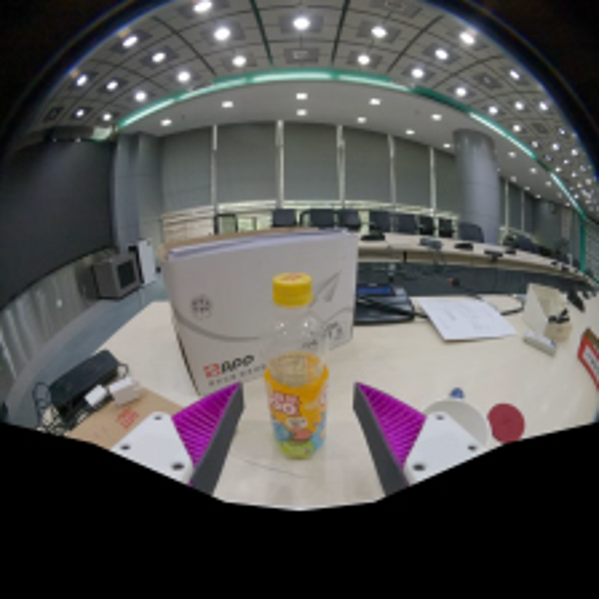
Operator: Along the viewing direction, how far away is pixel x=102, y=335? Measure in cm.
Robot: Around 183.6 cm.
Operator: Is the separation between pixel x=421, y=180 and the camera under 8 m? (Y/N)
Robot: Y.
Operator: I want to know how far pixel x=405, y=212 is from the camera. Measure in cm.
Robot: Around 525.9 cm.
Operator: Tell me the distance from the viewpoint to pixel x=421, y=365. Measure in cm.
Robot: Around 38.3 cm.
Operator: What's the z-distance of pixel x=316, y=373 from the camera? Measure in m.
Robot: Around 0.190 m.
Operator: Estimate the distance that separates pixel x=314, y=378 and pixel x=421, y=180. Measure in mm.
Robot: Around 6554 mm.
